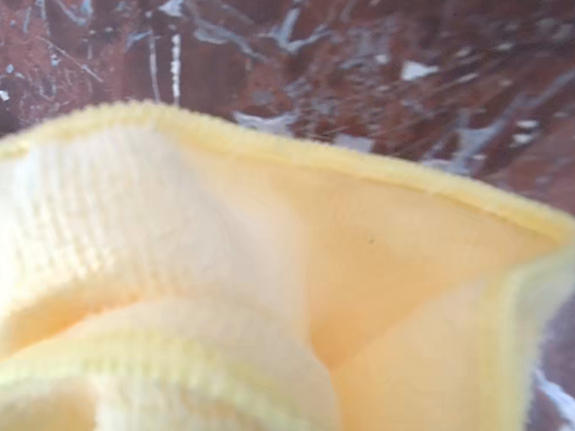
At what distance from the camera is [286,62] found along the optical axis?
0.13m

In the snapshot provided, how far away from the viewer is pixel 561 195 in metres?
0.12

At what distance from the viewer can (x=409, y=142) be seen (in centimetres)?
12.9

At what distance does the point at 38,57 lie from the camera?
153mm

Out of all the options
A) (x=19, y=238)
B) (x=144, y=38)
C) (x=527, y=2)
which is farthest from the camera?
(x=144, y=38)

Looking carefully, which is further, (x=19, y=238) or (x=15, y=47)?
(x=15, y=47)

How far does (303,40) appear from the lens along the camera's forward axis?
12.7 centimetres

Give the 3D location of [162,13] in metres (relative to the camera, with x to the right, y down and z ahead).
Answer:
(-0.045, -0.066, 0.135)

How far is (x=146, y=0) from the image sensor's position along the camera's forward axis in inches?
5.31

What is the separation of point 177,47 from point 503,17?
9.8 cm

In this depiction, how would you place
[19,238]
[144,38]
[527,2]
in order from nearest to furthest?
[19,238] → [527,2] → [144,38]

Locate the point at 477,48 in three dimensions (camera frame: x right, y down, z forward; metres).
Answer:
(0.050, -0.042, 0.118)

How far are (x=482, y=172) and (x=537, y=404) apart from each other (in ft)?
0.25

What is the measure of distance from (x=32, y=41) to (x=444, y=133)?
16.1 centimetres

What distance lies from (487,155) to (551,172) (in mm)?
16

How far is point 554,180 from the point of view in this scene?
0.12 meters

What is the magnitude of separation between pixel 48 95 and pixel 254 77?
0.313 feet

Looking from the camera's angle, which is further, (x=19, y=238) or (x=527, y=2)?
(x=527, y=2)

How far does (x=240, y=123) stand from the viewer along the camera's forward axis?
14.1 centimetres

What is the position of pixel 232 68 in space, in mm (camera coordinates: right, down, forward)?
(-20, -47, 135)

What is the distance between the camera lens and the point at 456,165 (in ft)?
0.42

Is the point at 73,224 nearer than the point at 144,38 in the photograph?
Yes

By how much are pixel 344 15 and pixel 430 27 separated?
0.02m
